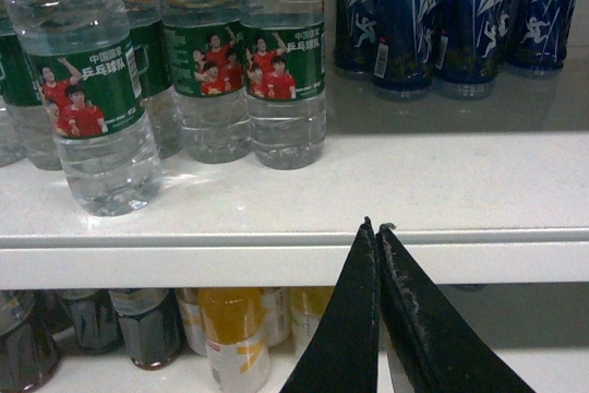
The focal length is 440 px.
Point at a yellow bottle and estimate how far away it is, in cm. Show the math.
Pixel: (230, 310)
Edge pixels: (207, 342), (265, 336)
Apparent size = √((265 - 207)² + (342 - 336)²) = 58 px
Real size ≈ 5.9 cm
Depth = focal length · real size / apparent size = 440 · 5.9 / 58 = 44.8 cm
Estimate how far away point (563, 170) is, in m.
0.356
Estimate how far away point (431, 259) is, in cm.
29.6
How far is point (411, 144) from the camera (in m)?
0.394
